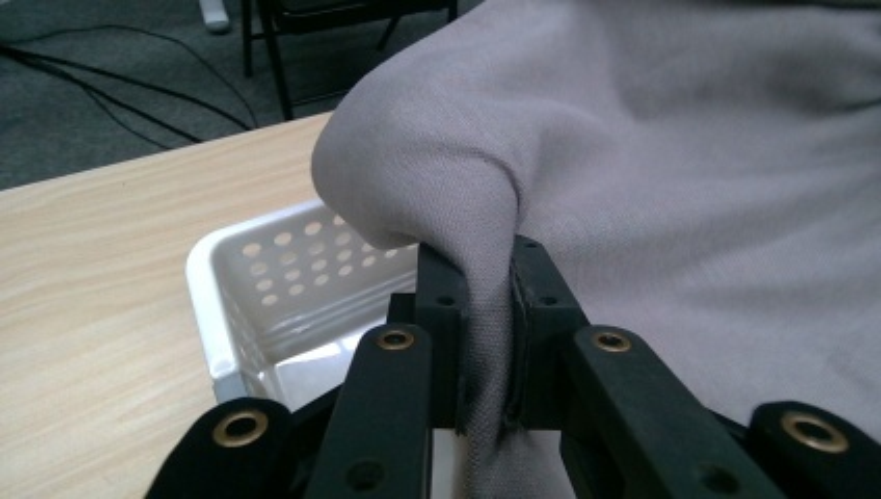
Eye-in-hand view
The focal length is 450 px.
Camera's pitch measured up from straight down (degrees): 35 deg
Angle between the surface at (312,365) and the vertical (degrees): 89 deg
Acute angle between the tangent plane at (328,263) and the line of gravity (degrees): 10 deg
